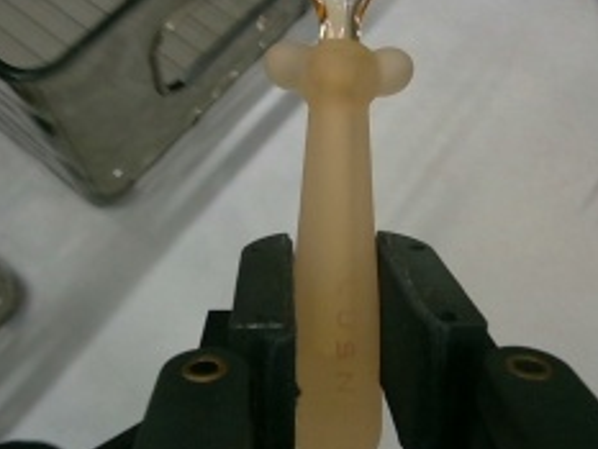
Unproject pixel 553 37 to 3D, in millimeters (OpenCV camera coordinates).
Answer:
(106, -78, 236)

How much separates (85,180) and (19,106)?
0.119 feet

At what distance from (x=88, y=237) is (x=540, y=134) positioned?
6.77 inches

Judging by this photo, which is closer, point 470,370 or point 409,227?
point 470,370

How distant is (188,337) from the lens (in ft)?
0.588

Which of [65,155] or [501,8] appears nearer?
[65,155]

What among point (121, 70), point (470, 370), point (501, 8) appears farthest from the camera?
point (501, 8)

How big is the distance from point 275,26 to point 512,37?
100 mm

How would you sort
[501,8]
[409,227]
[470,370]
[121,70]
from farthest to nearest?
[501,8] > [409,227] > [121,70] > [470,370]

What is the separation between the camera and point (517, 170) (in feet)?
0.693

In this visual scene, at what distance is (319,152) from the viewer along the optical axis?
0.087 meters

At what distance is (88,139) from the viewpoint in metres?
0.154

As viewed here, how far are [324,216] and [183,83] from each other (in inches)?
4.24

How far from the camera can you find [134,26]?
0.136m

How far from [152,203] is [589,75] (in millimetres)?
181

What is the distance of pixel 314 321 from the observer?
0.084m

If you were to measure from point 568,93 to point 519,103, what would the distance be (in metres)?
0.022

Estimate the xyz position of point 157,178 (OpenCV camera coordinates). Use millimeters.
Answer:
(-50, -16, 198)

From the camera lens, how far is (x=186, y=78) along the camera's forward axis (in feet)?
0.576

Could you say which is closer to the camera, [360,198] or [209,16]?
[360,198]

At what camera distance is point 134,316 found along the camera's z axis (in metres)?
0.180

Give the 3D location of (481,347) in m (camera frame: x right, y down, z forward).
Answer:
(0.022, 0.015, 0.067)

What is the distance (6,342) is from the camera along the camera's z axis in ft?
0.568
